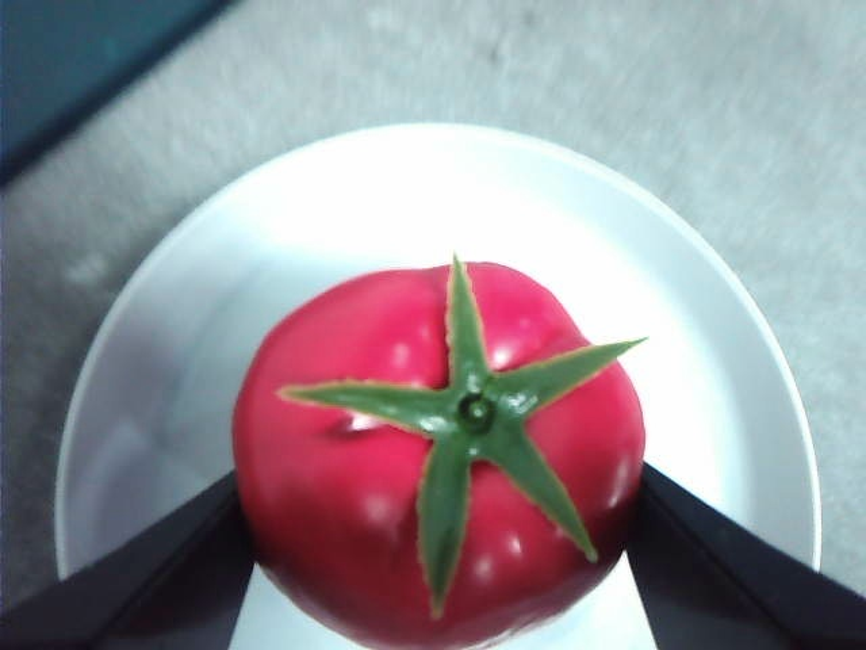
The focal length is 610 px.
The direction from the tomato at (433, 461) to the shallow white plate at (406, 203) in the image: down or up?
Up.
When the tomato at (433, 461) is moved over to the shallow white plate at (406, 203), does it end up farther from the camera or closer to it?
Farther.
Which way do you shift the gripper sideways to widen the gap between it and the shallow white plate at (406, 203)?
Right.
